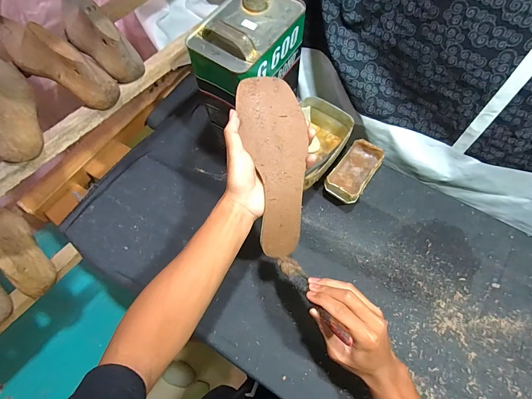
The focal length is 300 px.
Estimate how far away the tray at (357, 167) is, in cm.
58.6
